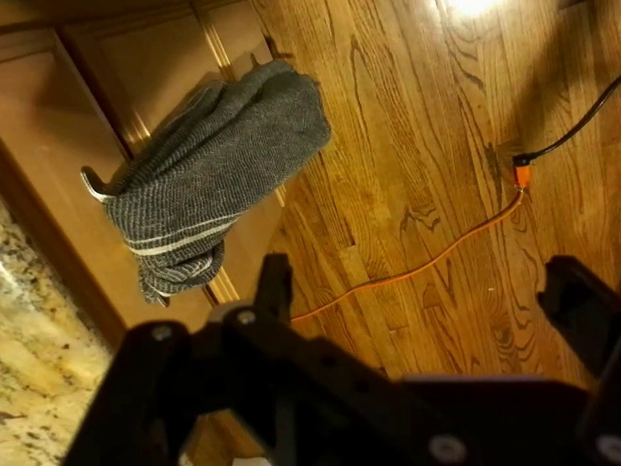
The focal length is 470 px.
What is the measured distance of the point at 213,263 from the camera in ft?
1.371

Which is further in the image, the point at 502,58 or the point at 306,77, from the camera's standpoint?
the point at 502,58

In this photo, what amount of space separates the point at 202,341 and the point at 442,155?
1.078 m

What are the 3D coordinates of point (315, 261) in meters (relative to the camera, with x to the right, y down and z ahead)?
(0.014, 0.078, 1.293)

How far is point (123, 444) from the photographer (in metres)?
0.079

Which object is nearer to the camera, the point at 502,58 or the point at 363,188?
the point at 502,58

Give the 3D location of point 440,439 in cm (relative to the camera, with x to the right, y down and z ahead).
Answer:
(1.9, 3.1, 7.0)

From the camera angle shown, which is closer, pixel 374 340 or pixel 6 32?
pixel 6 32

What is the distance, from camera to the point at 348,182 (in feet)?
3.860

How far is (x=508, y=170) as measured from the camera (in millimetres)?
1114

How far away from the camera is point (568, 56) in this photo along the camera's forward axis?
3.224 ft

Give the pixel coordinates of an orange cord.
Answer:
(409,274)

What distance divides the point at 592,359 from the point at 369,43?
3.276ft

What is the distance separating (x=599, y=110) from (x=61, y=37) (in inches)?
41.72

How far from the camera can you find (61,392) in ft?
0.959

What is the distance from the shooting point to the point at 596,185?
3.617ft

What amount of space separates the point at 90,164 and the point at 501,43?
2.999 ft

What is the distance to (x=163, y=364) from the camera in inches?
3.85
